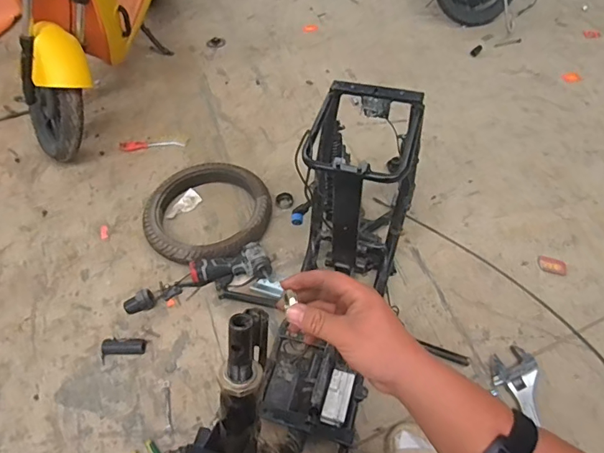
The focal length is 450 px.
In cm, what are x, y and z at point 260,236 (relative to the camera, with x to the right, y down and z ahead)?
(-11.7, 2.7, 126.5)

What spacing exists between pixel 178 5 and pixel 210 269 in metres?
1.552

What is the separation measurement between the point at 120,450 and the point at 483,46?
186.3cm

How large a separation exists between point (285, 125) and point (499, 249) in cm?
80.3

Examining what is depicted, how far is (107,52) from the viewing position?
1.538m

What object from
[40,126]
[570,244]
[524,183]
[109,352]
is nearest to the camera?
[109,352]

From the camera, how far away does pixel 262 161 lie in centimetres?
147.4

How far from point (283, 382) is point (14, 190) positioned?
1118 millimetres

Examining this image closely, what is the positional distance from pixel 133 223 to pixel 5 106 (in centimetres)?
89.2

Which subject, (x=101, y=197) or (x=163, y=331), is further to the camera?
(x=101, y=197)

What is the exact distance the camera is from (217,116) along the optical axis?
64.83 inches

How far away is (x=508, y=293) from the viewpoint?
1.134 meters

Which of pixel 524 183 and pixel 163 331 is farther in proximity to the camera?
pixel 524 183

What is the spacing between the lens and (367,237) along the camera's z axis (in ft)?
3.859

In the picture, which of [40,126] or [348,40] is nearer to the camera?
[40,126]

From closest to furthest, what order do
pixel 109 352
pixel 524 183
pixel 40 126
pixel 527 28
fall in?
pixel 109 352 < pixel 524 183 < pixel 40 126 < pixel 527 28

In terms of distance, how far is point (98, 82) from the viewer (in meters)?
1.778

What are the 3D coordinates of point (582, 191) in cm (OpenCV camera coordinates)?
(82.7, -10.3, 132.3)

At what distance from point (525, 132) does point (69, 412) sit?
1.563 meters

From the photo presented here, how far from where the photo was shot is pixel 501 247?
4.048 ft

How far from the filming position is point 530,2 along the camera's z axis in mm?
2025

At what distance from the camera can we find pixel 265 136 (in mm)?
1549

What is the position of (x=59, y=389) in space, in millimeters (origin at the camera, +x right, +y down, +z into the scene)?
(-560, 375, 1037)
